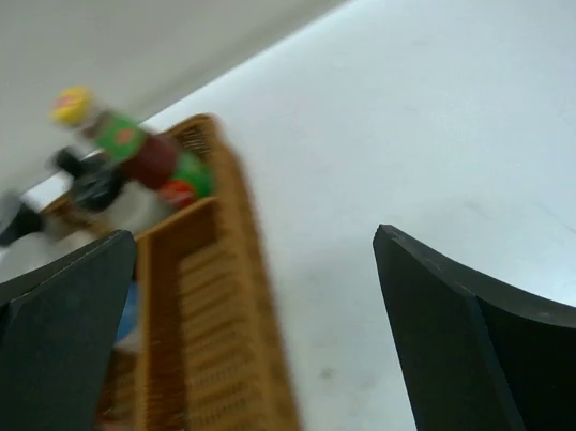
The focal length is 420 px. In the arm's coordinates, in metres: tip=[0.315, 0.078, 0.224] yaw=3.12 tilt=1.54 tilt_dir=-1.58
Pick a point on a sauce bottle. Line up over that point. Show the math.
Sauce bottle: at (150, 158)
Where the gripper would land: (411, 369)
Error right in the image ≈ -0.155 m
Error up in the image ≈ 0.167 m
Image right, in the arm's axes = (cos(yaw), sin(yaw)) = (cos(3.12), sin(3.12)) = (-1.000, 0.022)
Image up, in the arm's axes = (-sin(yaw), cos(yaw)) = (-0.022, -1.000)
Move = error right × image right + error up × image up = -0.155 × (-1.000, 0.022) + 0.167 × (-0.022, -1.000) = (0.151, -0.170) m
Target = tip + move = (0.315, 0.078) + (0.151, -0.170) = (0.466, -0.092) m
Length of the move = √(0.151² + (-0.170)²) = 0.227 m
Lined up already (within 0.02 m)? 0.227 ≥ 0.02, so no
